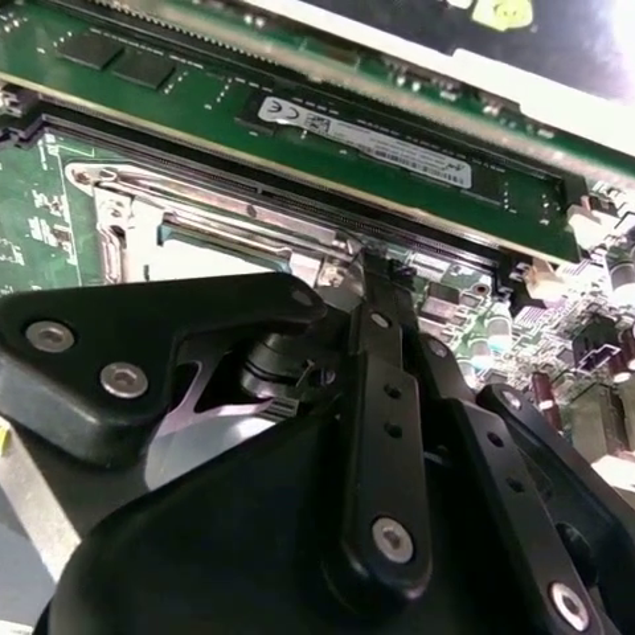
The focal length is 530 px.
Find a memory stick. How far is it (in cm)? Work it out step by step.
Position in the image: (405, 147)
Edges: (4, 30), (566, 217)
Span in pixels = √((566 - 4)² + (217 - 30)²) = 592 px
Physical span ≈ 12.5 cm
Depth = focal length × physical span / span in pixels = 530 × 12.5 / 592 = 11.2 cm
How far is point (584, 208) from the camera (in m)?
0.118
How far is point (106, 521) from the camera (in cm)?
5.8
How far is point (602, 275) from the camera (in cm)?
15.2
